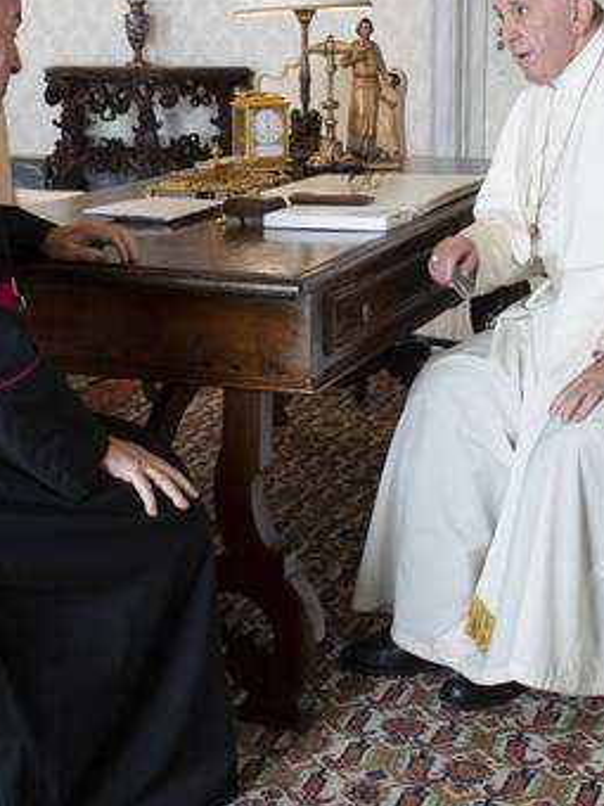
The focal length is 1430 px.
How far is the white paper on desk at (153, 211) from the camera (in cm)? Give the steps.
Edge pixels: (85, 214), (221, 209)
Physical size ≈ 31.9 cm
Size in pixels = √((221 − 85)² + (214 − 209)²) = 136 px
Distance from the camera = focal length × physical size ÷ size in pixels = 1430 × 31.9 ÷ 136 = 335.4 cm
